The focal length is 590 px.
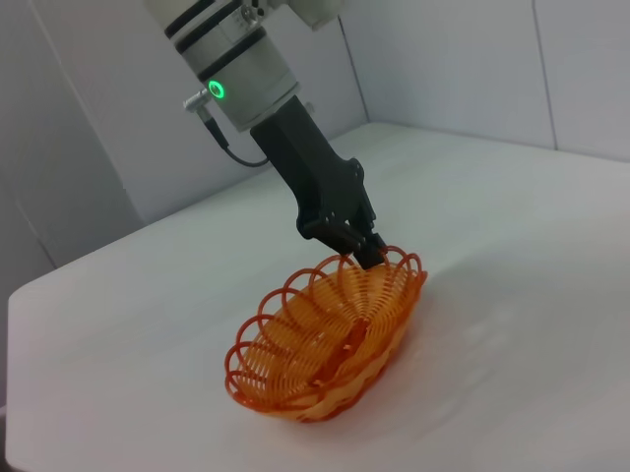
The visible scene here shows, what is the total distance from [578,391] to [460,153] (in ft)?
1.42

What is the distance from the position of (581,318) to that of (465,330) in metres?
0.08

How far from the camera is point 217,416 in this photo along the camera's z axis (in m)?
0.43

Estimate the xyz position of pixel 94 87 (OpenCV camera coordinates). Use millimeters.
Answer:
(-317, -210, 837)

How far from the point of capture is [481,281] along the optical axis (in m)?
0.47

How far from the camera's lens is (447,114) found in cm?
79.4

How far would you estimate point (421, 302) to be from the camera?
1.560ft

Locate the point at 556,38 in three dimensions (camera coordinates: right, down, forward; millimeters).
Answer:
(223, -189, 573)

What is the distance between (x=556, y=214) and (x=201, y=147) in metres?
0.57

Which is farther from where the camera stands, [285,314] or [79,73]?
[79,73]

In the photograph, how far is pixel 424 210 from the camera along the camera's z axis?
0.62m

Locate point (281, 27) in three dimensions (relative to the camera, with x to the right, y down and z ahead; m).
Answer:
(-0.062, -0.322, 0.915)

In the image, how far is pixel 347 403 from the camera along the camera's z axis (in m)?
0.40

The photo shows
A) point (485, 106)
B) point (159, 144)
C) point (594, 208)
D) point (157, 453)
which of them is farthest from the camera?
point (159, 144)

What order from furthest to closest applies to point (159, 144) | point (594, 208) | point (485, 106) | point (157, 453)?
point (159, 144), point (485, 106), point (594, 208), point (157, 453)

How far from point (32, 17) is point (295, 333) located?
2.167 ft

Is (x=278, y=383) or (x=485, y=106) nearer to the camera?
(x=278, y=383)

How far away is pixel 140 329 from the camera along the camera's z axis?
23.66 inches

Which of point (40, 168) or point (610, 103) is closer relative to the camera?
point (610, 103)

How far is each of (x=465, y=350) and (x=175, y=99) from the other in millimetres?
634

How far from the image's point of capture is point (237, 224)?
779 mm

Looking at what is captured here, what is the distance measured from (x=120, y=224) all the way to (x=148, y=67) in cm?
33.3

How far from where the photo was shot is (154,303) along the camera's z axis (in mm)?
648
